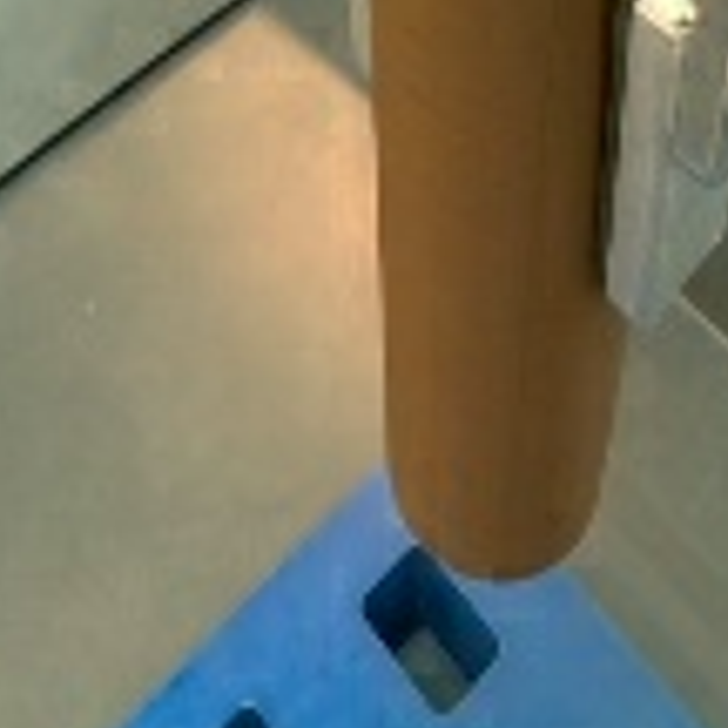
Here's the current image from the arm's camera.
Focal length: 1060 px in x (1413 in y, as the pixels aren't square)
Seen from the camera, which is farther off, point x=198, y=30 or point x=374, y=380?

point x=198, y=30

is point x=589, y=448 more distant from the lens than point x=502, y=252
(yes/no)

yes

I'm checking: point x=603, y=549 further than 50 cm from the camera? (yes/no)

no

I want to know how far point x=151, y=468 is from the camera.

45.4 cm

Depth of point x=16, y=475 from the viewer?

45.9 cm

